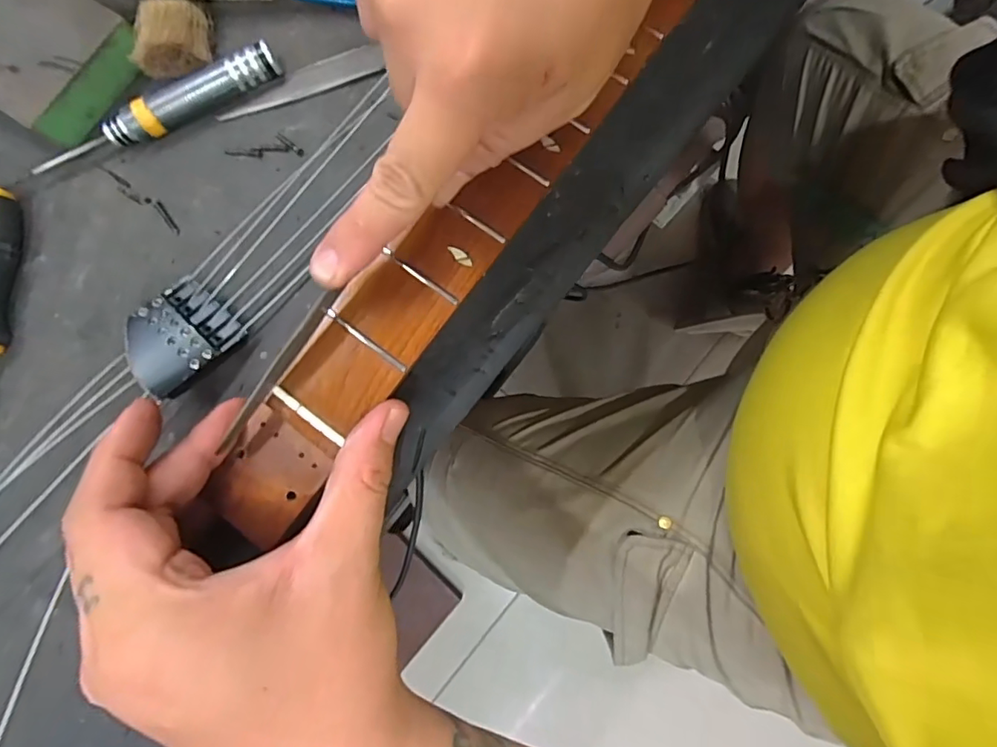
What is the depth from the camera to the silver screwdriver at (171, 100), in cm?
26.6
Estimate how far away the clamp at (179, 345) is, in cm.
24.4
